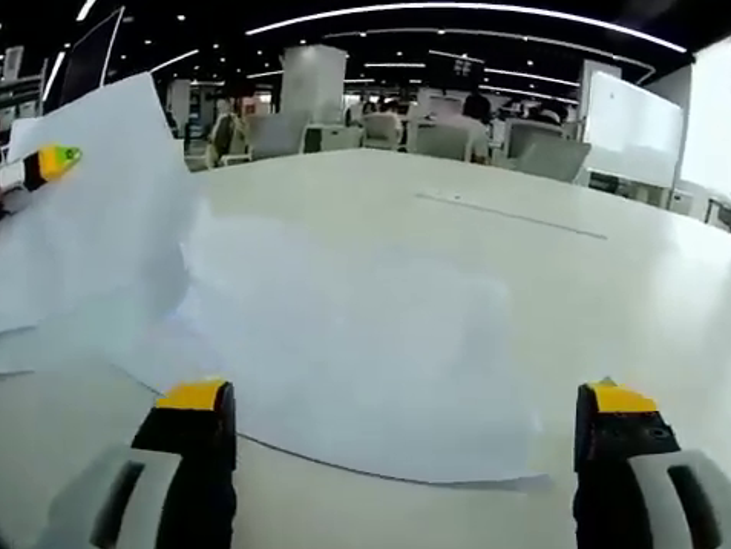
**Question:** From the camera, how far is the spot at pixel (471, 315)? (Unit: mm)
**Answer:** 195 mm

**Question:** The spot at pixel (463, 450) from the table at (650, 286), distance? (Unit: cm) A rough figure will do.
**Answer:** 28 cm

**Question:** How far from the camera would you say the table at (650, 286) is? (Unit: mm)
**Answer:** 229 mm

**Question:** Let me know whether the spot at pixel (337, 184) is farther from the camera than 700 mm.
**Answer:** No

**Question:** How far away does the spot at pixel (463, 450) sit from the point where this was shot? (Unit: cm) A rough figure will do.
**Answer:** 11 cm

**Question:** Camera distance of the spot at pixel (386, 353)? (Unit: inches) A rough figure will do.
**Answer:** 6 in

